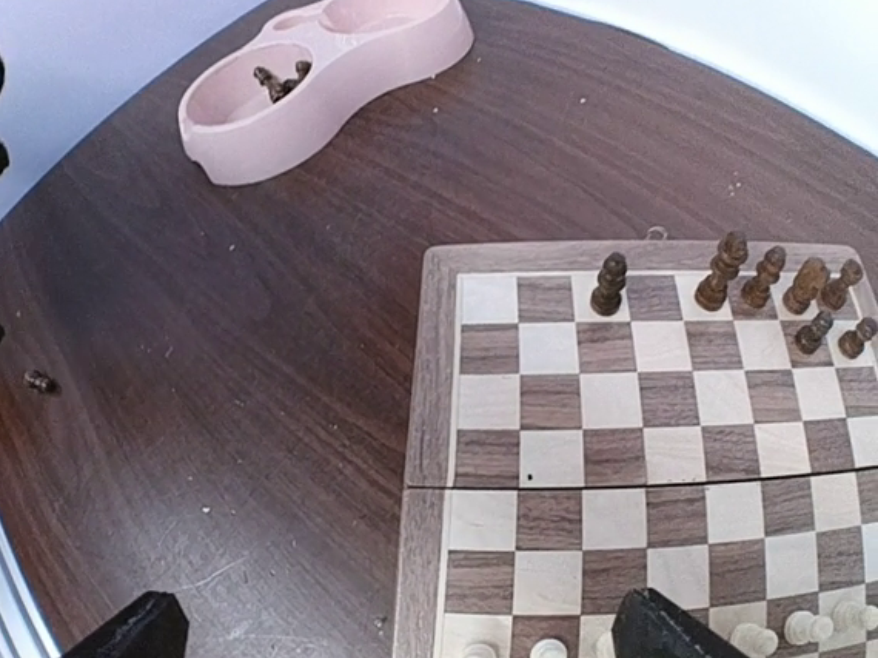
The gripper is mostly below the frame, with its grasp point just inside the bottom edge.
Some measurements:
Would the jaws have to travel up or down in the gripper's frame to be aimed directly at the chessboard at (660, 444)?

Down

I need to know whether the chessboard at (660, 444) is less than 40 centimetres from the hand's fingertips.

Yep

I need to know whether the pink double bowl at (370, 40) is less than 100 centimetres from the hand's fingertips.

Yep

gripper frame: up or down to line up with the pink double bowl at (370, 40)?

Up

